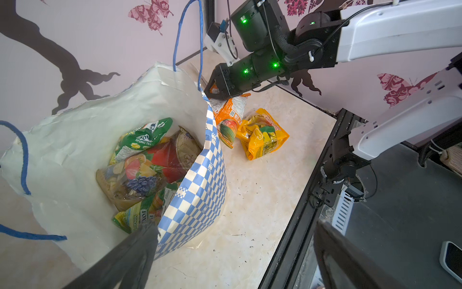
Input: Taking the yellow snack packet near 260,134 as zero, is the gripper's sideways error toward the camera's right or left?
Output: left
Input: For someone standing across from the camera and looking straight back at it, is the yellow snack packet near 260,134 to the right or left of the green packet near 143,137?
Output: left
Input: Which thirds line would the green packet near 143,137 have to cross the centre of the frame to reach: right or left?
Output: right
